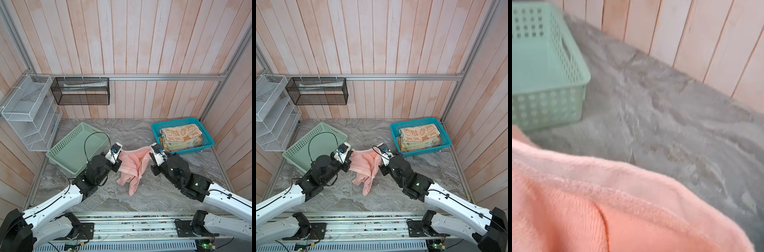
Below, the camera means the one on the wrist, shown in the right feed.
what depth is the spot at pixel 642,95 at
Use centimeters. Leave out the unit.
57.3
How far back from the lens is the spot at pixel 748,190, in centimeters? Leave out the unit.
45.3
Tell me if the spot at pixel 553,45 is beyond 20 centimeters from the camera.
yes
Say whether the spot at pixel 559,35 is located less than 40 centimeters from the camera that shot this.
no
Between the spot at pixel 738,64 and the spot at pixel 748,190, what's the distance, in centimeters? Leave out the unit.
25.1
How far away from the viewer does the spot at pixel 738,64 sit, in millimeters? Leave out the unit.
583
